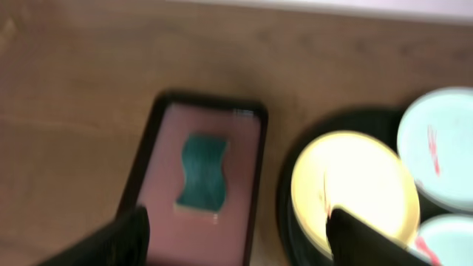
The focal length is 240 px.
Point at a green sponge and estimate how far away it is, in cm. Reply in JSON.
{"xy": [204, 193], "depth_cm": 34.2}
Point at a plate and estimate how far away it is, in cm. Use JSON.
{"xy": [436, 125], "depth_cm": 38.5}
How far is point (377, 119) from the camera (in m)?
0.404
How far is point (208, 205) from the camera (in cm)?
33.6
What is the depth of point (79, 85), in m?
0.449
